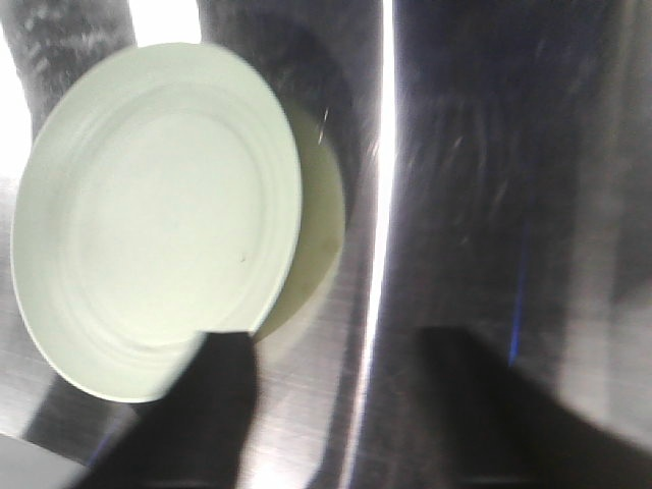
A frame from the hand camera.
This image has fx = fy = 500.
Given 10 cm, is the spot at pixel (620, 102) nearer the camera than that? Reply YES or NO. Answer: NO
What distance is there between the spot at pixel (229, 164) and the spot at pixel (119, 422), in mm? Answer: 171 mm
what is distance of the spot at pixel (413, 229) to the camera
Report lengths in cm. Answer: The depth is 25.0 cm.
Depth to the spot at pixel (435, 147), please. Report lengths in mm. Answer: Estimated at 252 mm.
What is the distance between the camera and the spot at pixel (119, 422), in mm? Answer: About 308 mm.
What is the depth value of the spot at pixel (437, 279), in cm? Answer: The depth is 24.1 cm.
